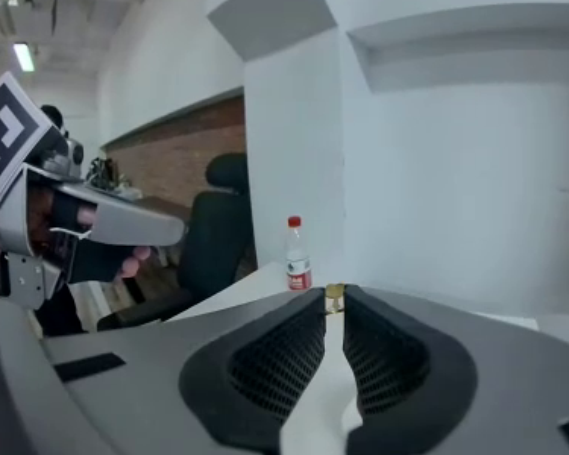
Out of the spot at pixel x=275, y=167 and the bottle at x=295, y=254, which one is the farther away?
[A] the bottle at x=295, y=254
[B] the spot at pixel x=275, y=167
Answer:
B
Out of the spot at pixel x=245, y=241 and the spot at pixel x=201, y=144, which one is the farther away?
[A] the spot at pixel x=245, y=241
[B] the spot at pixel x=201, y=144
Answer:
B
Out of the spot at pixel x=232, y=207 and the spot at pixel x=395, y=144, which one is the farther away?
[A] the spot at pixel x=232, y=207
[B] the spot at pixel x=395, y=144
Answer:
A
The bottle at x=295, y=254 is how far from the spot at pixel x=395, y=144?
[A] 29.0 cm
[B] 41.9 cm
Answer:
B
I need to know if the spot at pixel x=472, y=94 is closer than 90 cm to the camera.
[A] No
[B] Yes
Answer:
B
